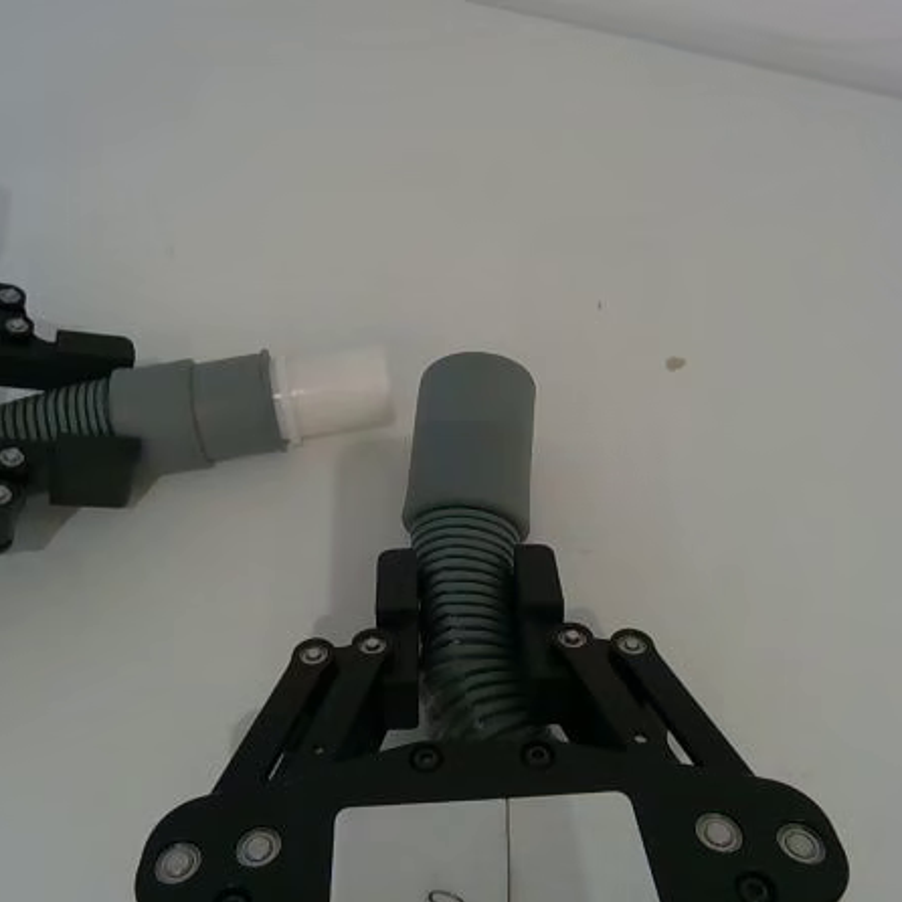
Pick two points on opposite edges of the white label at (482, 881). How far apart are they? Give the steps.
Real span ≈ 3.9 cm
Opposite edges: (332, 881), (652, 881)
Span in pixels = 652 - 332 = 320 px
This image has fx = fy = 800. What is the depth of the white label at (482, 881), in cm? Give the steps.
Depth = focal length · real span / span in pixels = 800 · 3.9 / 320 = 9.8 cm
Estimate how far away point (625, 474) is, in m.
0.169
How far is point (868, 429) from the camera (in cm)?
17.1
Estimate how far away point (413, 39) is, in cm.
25.9
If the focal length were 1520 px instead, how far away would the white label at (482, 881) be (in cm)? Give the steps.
Depth = focal length · real span / span in pixels = 1520 · 3.9 / 320 = 18.5 cm
